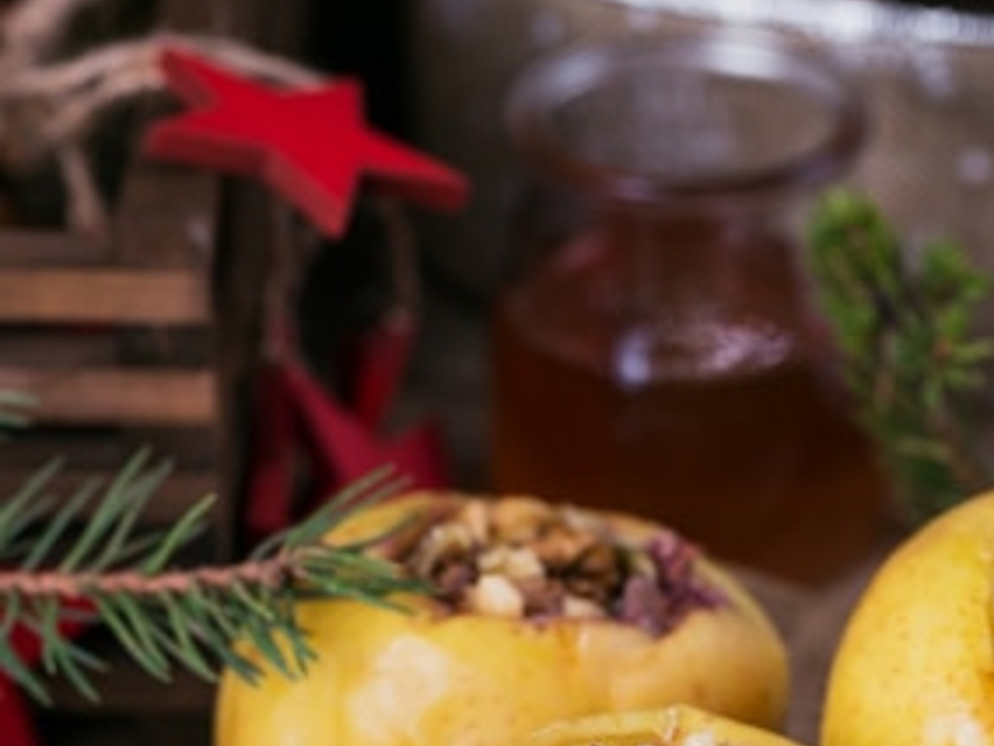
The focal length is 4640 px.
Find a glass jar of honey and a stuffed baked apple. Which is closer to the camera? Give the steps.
Glass jar of honey: pixel (680, 299), depth ≈ 76.7 cm
Stuffed baked apple: pixel (474, 677), depth ≈ 61.8 cm
Compare the depths: 61.8 < 76.7
Closer to the camera: stuffed baked apple
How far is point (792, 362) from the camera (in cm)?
76.0
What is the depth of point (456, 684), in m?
0.619
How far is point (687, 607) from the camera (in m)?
0.635
